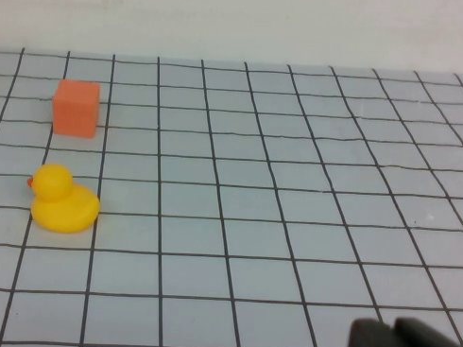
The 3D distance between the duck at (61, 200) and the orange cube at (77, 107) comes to 11.4 cm.
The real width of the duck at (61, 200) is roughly 4.6 cm.
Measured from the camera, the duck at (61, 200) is 40.3 cm away.
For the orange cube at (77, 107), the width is 4.0 cm.
